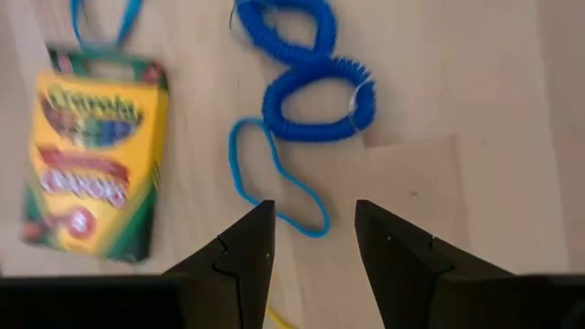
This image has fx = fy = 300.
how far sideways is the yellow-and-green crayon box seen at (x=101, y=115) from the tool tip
The left-right offset of the yellow-and-green crayon box seen at (x=101, y=115) with respect to the end effector is 11.4 centimetres to the left.
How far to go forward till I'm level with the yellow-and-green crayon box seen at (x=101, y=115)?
Looking down the gripper's axis, the fingertips are behind the yellow-and-green crayon box seen at (x=101, y=115) by 6.3 centimetres.
